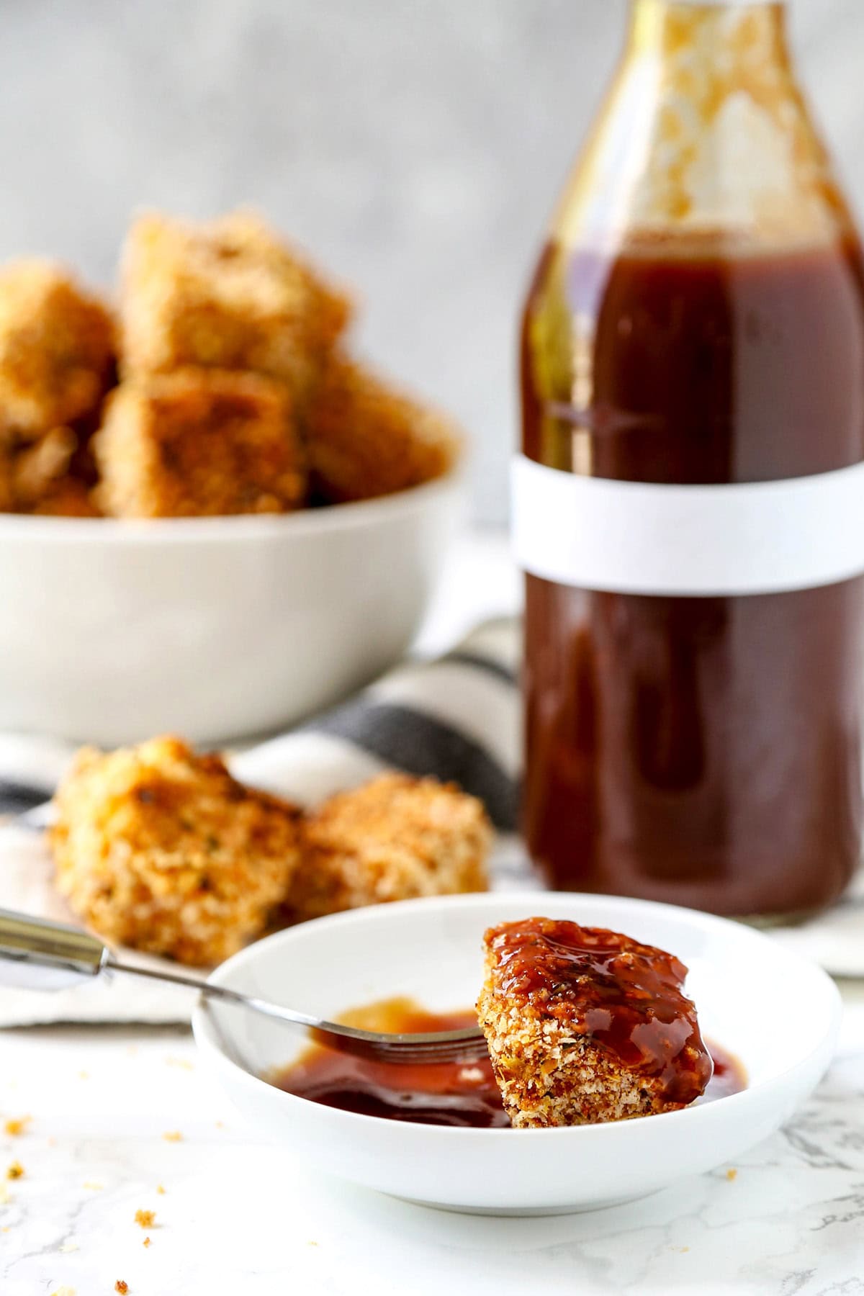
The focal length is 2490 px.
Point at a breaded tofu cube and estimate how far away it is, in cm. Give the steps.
Location: (171, 849)
Opposite edges: (55, 800), (283, 898)
Apparent size = sqrt((283 - 55)**2 + (898 - 800)**2) = 248 px
Real size ~ 5.2 cm
Distance = focal length * real size / apparent size = 2490 * 5.2 / 248 = 52.2 cm
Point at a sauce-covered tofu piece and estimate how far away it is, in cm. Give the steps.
Location: (587, 1024)
Opposite edges: (486, 965), (701, 1091)
Apparent size = sqrt((701 - 486)**2 + (1091 - 965)**2) = 249 px
Real size ~ 4.2 cm
Distance = focal length * real size / apparent size = 2490 * 4.2 / 249 = 42.0 cm
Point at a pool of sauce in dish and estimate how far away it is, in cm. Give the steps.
Location: (430, 1081)
Opposite edges: (267, 1077), (745, 1085)
Apparent size = sqrt((745 - 267)**2 + (1085 - 1077)**2) = 478 px
Real size ~ 8.7 cm
Distance = focal length * real size / apparent size = 2490 * 8.7 / 478 = 45.3 cm
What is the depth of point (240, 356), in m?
0.66
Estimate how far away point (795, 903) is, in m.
0.55
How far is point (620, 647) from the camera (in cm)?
53.6
